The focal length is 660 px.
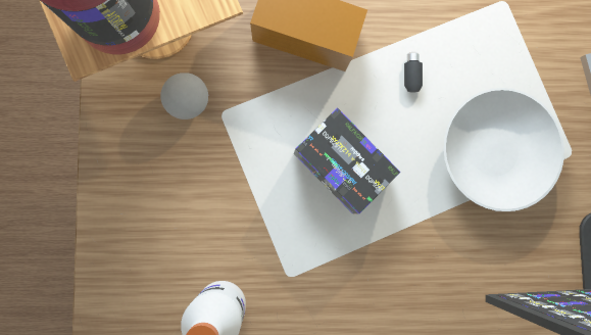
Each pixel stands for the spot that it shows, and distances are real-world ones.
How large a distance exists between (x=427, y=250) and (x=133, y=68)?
43.7 centimetres

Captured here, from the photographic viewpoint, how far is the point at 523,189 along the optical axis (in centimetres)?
83.3

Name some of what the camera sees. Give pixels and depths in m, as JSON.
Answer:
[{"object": "bowl", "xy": [503, 149], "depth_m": 0.849}, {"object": "bottle", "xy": [212, 320], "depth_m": 0.638}, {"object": "block", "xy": [306, 24], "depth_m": 0.770}]

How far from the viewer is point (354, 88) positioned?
0.852 meters

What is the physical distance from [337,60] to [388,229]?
0.729ft

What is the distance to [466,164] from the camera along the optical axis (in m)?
0.846

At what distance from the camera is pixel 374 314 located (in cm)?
83.6

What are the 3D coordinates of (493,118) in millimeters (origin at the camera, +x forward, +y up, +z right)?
(850, 63, 258)

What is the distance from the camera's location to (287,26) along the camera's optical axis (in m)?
0.769

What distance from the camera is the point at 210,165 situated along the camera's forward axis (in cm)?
84.1

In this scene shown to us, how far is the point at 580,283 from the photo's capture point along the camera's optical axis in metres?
0.846

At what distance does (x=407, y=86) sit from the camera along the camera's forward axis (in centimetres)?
83.7

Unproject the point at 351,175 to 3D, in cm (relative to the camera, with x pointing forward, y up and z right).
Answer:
(77.1, -0.9, 6.5)
